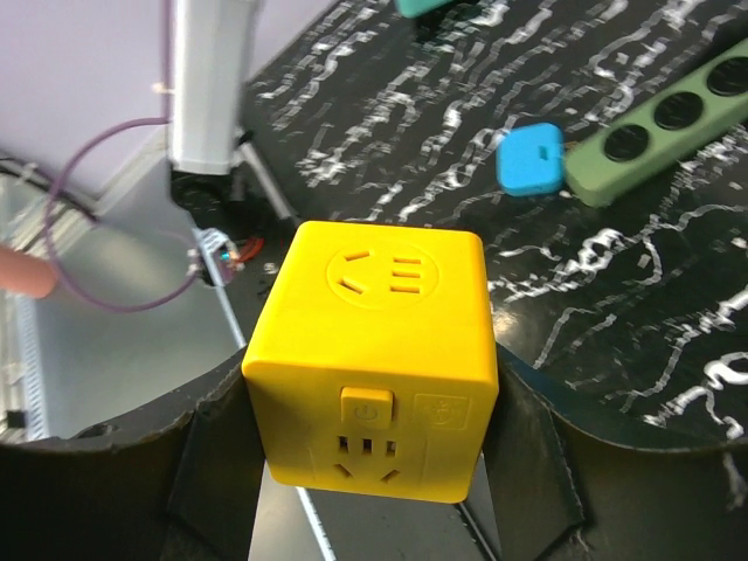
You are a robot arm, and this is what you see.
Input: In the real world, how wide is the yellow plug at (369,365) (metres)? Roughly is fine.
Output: 0.06 m
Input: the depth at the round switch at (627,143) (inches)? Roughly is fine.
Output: 15 in
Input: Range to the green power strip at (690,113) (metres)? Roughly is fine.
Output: 0.36 m
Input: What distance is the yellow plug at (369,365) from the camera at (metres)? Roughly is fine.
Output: 0.10 m
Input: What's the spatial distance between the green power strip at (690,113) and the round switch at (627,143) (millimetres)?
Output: 49 mm
